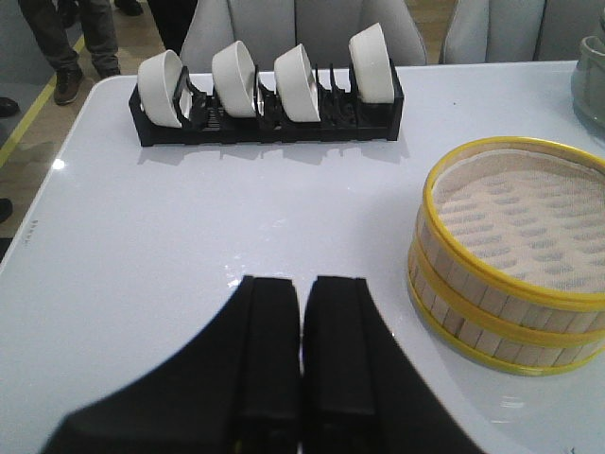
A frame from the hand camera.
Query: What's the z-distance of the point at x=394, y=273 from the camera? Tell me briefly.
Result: Its depth is about 54.4 cm.
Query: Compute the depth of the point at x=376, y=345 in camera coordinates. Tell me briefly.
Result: 8.8 cm or so.
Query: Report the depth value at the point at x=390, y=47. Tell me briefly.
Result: It's roughly 91.5 cm from the lens.
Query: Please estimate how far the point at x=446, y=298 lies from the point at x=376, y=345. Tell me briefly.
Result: I get 38.4 cm.
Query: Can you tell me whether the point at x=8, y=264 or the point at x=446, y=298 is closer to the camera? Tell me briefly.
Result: The point at x=446, y=298 is closer.
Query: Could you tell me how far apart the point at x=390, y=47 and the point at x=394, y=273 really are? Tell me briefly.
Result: Approximately 54.2 cm.
